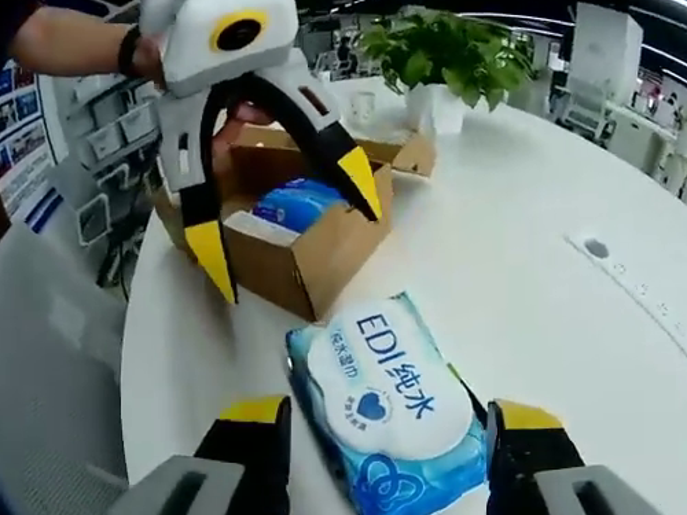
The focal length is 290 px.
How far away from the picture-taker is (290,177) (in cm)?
38.8

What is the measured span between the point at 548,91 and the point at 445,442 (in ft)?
18.491

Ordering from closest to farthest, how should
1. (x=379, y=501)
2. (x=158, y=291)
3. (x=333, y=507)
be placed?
(x=379, y=501)
(x=333, y=507)
(x=158, y=291)

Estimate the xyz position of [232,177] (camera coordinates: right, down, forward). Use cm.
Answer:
(-18.7, -13.2, 44.8)

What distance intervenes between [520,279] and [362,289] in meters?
0.167

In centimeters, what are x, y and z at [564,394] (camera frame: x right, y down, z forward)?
(17.4, 11.2, 16.5)

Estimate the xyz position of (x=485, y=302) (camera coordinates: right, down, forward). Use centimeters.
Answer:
(13.4, 4.3, 24.9)

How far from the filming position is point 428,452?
0.109m

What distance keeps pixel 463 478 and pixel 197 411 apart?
212mm

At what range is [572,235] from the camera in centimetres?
30.6

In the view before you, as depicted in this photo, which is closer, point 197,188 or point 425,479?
point 425,479

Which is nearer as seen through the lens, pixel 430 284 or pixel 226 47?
pixel 226 47

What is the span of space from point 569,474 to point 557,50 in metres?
6.347

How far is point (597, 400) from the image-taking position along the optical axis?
0.150 m

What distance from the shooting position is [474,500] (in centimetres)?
12.6

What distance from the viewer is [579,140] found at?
62.0 centimetres

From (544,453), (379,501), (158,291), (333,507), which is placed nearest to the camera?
(544,453)

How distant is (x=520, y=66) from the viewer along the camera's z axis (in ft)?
1.363

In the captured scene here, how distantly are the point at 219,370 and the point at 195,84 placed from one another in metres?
0.224

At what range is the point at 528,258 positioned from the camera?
285mm

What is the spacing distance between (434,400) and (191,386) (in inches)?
8.35

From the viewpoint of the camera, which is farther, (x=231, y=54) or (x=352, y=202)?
(x=352, y=202)

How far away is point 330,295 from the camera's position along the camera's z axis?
0.266m
